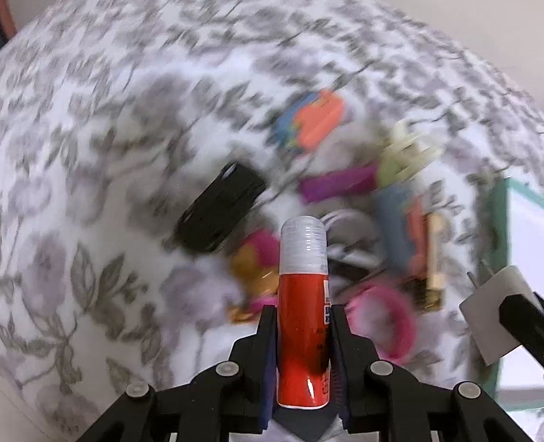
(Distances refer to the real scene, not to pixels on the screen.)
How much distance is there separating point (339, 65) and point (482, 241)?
0.811ft

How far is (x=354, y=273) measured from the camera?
0.198 meters

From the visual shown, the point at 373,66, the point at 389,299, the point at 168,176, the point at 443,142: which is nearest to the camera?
the point at 389,299

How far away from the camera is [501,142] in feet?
0.945

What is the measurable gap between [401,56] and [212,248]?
0.345 metres

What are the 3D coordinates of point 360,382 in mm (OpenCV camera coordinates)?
(25, 47, 72)

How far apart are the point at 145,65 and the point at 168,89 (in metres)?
0.059

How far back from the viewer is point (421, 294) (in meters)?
0.203

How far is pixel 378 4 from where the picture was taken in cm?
37.7

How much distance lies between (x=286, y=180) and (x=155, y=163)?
11.3cm

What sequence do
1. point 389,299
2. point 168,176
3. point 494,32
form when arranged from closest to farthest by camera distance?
point 389,299 → point 168,176 → point 494,32

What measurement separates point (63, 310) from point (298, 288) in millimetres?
200

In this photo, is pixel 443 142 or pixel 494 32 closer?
pixel 443 142

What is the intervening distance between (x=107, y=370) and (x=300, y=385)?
161 millimetres

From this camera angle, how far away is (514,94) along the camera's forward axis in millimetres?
342

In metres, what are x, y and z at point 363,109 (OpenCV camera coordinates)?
(0.091, -0.116, 0.275)

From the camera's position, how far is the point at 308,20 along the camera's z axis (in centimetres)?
33.0

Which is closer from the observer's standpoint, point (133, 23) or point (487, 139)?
point (487, 139)

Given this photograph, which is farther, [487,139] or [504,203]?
[487,139]

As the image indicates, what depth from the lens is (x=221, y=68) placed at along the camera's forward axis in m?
0.277

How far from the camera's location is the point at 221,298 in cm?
19.9

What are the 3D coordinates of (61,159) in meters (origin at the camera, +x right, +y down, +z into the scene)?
(-0.207, -0.062, 0.227)

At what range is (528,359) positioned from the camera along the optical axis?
190 millimetres
